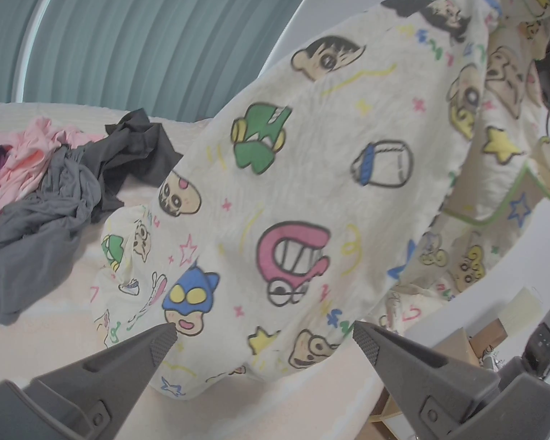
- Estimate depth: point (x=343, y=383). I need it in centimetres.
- 18.6 centimetres
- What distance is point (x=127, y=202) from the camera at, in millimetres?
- 275 millimetres
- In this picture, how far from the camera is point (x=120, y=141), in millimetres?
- 232 millimetres
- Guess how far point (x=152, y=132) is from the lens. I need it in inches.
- 11.6 inches
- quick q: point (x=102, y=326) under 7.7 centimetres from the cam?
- no
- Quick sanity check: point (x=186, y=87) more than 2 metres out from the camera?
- no
